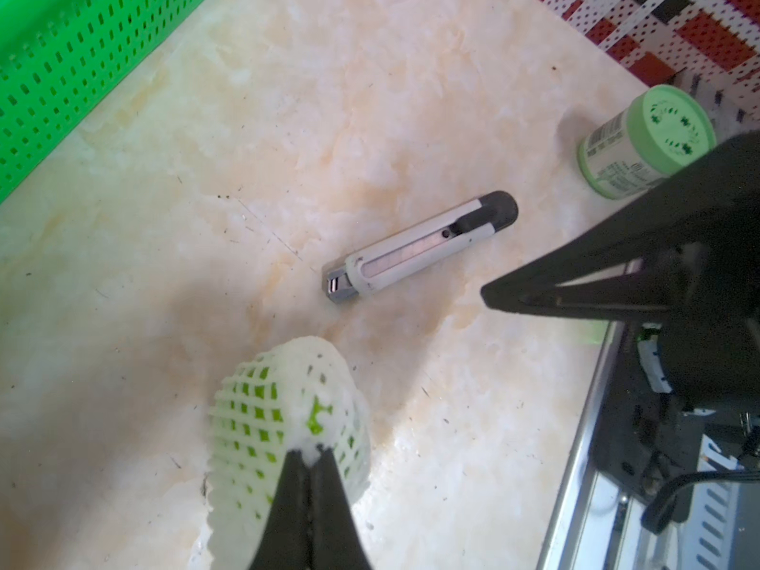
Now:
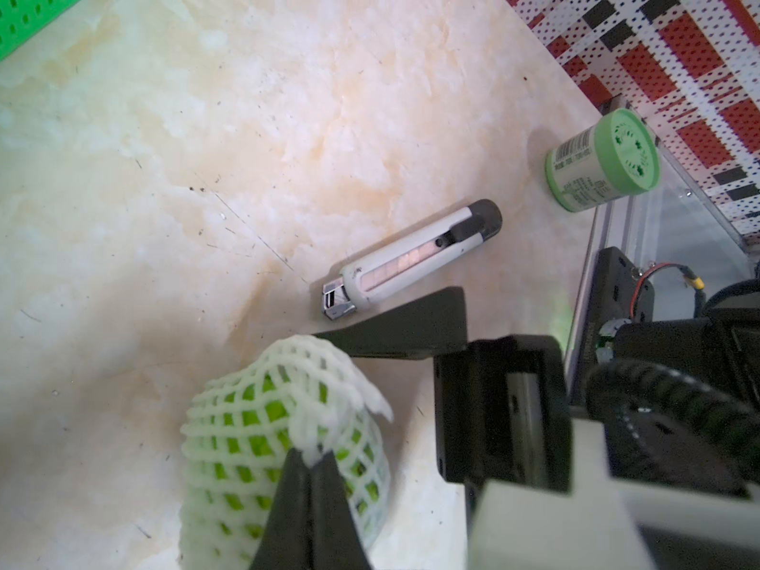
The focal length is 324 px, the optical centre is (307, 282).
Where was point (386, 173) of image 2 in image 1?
[394, 172]
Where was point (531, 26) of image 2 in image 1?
[568, 14]
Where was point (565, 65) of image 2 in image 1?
[613, 47]
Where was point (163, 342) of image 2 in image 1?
[194, 317]
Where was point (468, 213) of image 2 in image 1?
[477, 205]
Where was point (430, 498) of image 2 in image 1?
[433, 473]
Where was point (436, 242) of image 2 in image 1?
[442, 233]
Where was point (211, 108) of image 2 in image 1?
[236, 131]
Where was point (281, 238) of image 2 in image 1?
[293, 234]
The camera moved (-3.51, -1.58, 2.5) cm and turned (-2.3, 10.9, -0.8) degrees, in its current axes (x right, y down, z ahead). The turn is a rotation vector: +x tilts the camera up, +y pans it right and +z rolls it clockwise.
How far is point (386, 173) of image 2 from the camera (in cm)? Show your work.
Match in image 1: (394, 172)
Lens distortion: small
With the camera's turn undone = (394, 172) rotated by (2.3, -10.9, 0.8) degrees = (333, 162)
Shift in x = 333 - 386 = -53 px
Pixels from centre = 333 - 307 = 26 px
Depth = (focal length * move right - pixels from centre * move ahead) / shift = (324 * (-3.51) - 26 * 2.5) / (-53) = (-1137.24 - 65) / (-53) = -1202.24 / (-53) = 22.7 cm
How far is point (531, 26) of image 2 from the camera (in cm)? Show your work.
Match in image 1: (568, 14)
Lens distortion: small, but non-square pixels can throw off triangulation
Depth ≈ 38.0 cm
